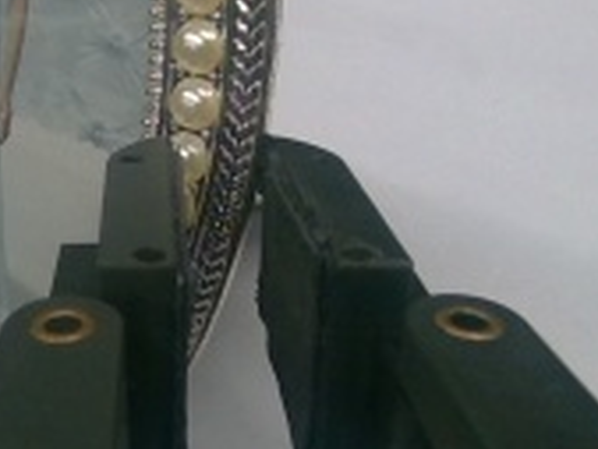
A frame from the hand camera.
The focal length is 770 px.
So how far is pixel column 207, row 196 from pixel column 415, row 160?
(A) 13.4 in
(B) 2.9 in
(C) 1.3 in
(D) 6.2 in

D

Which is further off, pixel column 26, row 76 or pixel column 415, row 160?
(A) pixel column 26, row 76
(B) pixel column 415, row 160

B

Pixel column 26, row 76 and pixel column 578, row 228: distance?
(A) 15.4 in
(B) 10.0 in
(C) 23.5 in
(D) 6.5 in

D

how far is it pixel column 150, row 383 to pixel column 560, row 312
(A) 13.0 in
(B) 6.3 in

B

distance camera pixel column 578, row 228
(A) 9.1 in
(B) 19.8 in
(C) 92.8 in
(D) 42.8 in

A

